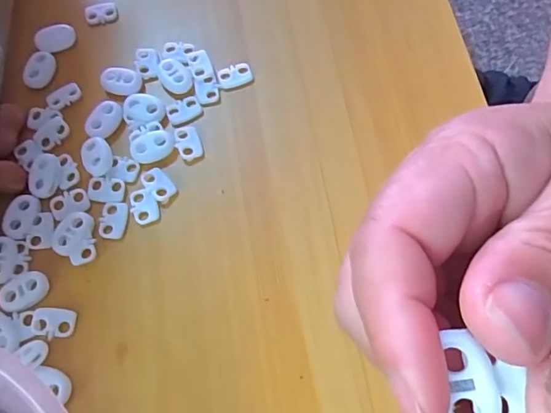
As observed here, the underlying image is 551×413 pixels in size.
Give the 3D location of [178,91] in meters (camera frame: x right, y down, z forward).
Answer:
(-0.052, -0.062, 0.259)

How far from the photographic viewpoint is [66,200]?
23.9cm

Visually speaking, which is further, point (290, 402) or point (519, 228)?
point (290, 402)

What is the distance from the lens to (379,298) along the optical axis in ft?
0.334

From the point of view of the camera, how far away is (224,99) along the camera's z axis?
25.9 cm

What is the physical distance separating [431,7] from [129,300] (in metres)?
0.230

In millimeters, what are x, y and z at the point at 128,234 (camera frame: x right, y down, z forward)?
(-72, 14, 234)

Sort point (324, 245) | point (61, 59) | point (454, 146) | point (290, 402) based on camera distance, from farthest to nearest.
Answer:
point (61, 59) → point (324, 245) → point (290, 402) → point (454, 146)

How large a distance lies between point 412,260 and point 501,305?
2.0cm

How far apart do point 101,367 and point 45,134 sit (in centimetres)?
12.4

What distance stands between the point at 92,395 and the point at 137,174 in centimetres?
10.5

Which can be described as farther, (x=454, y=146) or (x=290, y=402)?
(x=290, y=402)

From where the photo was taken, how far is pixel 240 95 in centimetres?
26.0

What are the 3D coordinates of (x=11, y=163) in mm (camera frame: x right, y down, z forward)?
(-133, -22, 243)

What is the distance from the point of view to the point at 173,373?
209 mm

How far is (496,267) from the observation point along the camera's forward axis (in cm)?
10.1

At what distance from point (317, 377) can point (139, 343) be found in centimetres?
8.0

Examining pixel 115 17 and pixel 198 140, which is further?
pixel 115 17

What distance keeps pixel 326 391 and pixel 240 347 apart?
4.1cm

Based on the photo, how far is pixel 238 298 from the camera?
8.62 inches

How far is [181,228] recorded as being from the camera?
0.233 m

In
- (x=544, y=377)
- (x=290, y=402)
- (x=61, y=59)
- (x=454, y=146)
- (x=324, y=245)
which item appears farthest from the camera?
(x=61, y=59)

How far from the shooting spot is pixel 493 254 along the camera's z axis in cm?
10.5
